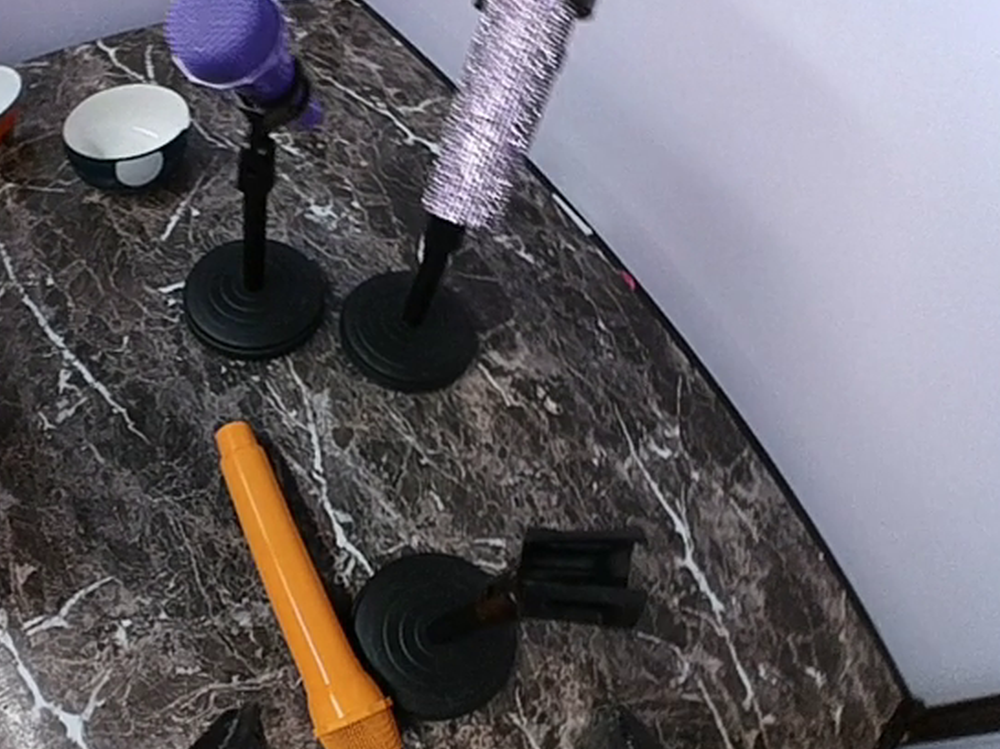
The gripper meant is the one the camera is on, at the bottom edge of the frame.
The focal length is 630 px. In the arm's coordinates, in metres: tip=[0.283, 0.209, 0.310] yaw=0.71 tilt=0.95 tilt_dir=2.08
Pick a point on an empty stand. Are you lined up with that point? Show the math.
Empty stand: pixel (442, 632)
Going straight down, the gripper lands at: (293, 724)
Gap right in the image ≈ 0.082 m
Gap up in the image ≈ 0.059 m
Image right, in the arm's axes = (cos(yaw), sin(yaw)) = (cos(0.71), sin(0.71)) = (0.758, 0.652)
Image up, in the arm's axes = (-sin(yaw), cos(yaw)) = (-0.652, 0.758)
Move = gap right * image right + gap up * image up = 0.082 * (0.758, 0.652) + 0.059 * (-0.652, 0.758) = (0.024, 0.098) m
Target = tip + move = (0.283, 0.209) + (0.024, 0.098) = (0.307, 0.307) m
Length of the move = sqrt(0.024^2 + 0.098^2) = 0.101 m
Lined up (within 0.02 m)? 0.101 >= 0.02, so no
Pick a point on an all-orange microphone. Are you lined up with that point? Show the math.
All-orange microphone: pixel (295, 596)
Going straight down, the gripper lands at: (293, 724)
Gap right in the image ≈ -0.004 m
Gap up in the image ≈ 0.078 m
Image right, in the arm's axes = (cos(yaw), sin(yaw)) = (cos(0.71), sin(0.71)) = (0.758, 0.652)
Image up, in the arm's axes = (-sin(yaw), cos(yaw)) = (-0.652, 0.758)
Move = gap right * image right + gap up * image up = -0.004 * (0.758, 0.652) + 0.078 * (-0.652, 0.758) = (-0.054, 0.057) m
Target = tip + move = (0.283, 0.209) + (-0.054, 0.057) = (0.229, 0.266) m
Length of the move = sqrt((-0.054)^2 + 0.057^2) = 0.079 m
Lined up (within 0.02 m)? 0.079 >= 0.02, so no
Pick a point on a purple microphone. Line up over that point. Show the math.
Purple microphone: pixel (231, 37)
Going straight down, the gripper lands at: (293, 724)
Gap right in the image ≈ -0.070 m
Gap up in the image ≈ 0.226 m
Image right, in the arm's axes = (cos(yaw), sin(yaw)) = (cos(0.71), sin(0.71)) = (0.758, 0.652)
Image up, in the arm's axes = (-sin(yaw), cos(yaw)) = (-0.652, 0.758)
Move = gap right * image right + gap up * image up = -0.070 * (0.758, 0.652) + 0.226 * (-0.652, 0.758) = (-0.200, 0.126) m
Target = tip + move = (0.283, 0.209) + (-0.200, 0.126) = (0.083, 0.335) m
Length of the move = sqrt((-0.200)^2 + 0.126^2) = 0.236 m
Lined up already (within 0.02 m)? 0.236 >= 0.02, so no
